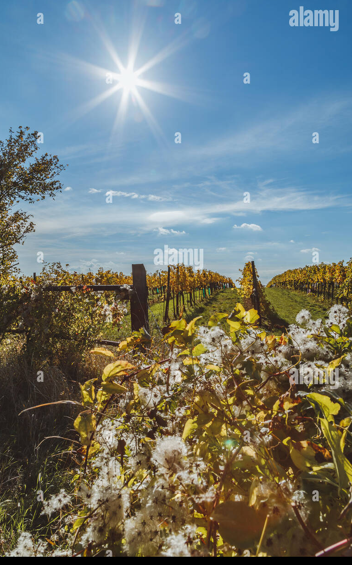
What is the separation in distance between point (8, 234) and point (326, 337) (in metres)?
8.66

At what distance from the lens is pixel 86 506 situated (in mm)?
738

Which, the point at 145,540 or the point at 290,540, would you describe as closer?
the point at 290,540

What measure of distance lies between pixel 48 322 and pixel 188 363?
4245 millimetres

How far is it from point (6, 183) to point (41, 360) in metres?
7.19

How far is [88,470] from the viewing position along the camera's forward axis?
1.38m

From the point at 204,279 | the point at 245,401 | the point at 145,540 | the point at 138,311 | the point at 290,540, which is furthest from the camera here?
the point at 204,279

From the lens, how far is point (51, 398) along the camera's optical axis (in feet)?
11.4

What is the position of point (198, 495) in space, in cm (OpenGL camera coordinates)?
(4, -38, -58)

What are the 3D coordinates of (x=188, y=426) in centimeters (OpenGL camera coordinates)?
(2, -28, -64)

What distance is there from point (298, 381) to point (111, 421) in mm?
611

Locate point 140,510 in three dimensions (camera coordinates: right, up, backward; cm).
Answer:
(-7, -42, -59)

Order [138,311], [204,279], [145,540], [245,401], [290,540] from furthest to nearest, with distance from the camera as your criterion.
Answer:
[204,279] > [138,311] > [245,401] > [145,540] > [290,540]

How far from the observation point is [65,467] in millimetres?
2485

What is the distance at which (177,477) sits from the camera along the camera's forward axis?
1.93 ft

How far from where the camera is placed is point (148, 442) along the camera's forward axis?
29.6 inches

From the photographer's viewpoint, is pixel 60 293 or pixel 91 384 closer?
pixel 91 384

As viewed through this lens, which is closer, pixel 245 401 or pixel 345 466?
pixel 345 466

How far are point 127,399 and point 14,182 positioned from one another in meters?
10.7

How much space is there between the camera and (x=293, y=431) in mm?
681

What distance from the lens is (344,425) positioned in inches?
22.4

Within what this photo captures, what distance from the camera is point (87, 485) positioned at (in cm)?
83

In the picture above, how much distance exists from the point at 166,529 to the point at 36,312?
4.39 metres
